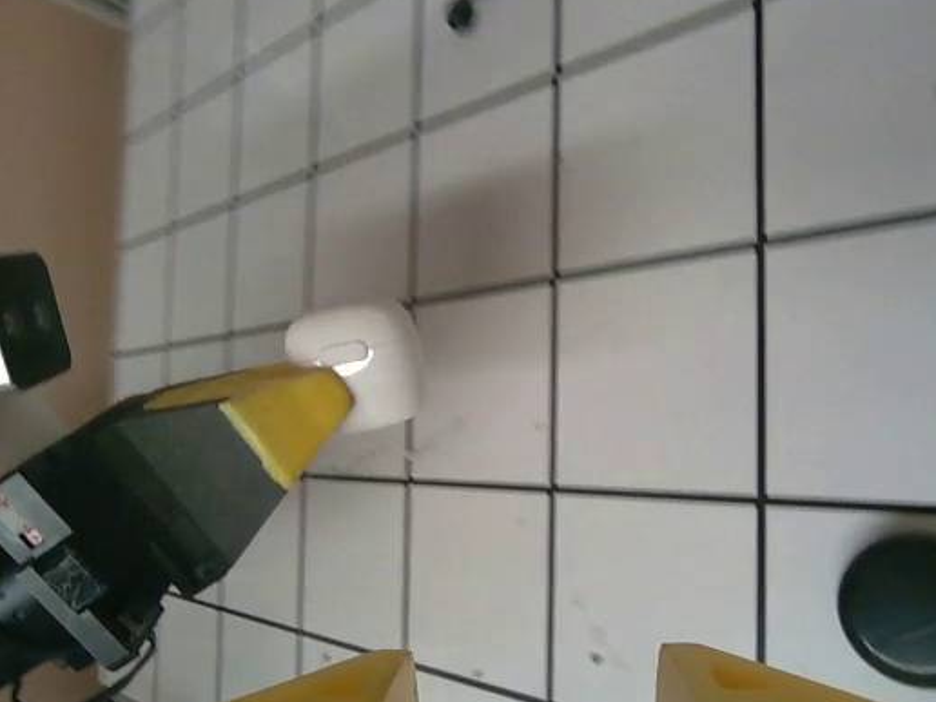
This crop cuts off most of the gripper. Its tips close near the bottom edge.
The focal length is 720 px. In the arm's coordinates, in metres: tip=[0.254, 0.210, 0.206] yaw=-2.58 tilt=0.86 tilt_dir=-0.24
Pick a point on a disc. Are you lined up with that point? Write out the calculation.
Disc: at (922, 606)
Where the gripper would land if it went straight down: (887, 568)
Offset right in the picture ≈ 0.009 m
Offset up in the picture ≈ -0.012 m
Picture right, in the arm's axes = (cos(yaw), sin(yaw)) = (cos(-2.58), sin(-2.58)) = (-0.846, -0.533)
Picture up, in the arm's axes = (-sin(yaw), cos(yaw)) = (0.533, -0.846)
Move = offset right × picture right + offset up × picture up = 0.009 × (-0.846, -0.533) + (-0.012) × (0.533, -0.846) = (-0.014, 0.005) m
Goal = tip + move = (0.254, 0.210) + (-0.014, 0.005) = (0.240, 0.215) m
Distance to move = √((-0.014)² + 0.005²) = 0.015 m
Lined up (within 0.02 m)? 0.015 < 0.02, so yes
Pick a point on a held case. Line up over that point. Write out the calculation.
Held case: at (361, 358)
Where the gripper would land if it went straight down: (887, 568)
Offset right in the picture ≈ -0.125 m
Offset up in the picture ≈ 0.072 m
Picture right, in the arm's axes = (cos(yaw), sin(yaw)) = (cos(-2.58), sin(-2.58)) = (-0.846, -0.533)
Picture up, in the arm's axes = (-sin(yaw), cos(yaw)) = (0.533, -0.846)
Move = offset right × picture right + offset up × picture up = -0.125 × (-0.846, -0.533) + 0.072 × (0.533, -0.846) = (0.144, 0.006) m
Goal = tip + move = (0.254, 0.210) + (0.144, 0.006) = (0.398, 0.216) m
Distance to move = √(0.144² + 0.006²) = 0.144 m
Lined up before moving (within 0.02 m)? 0.144 ≥ 0.02, so no
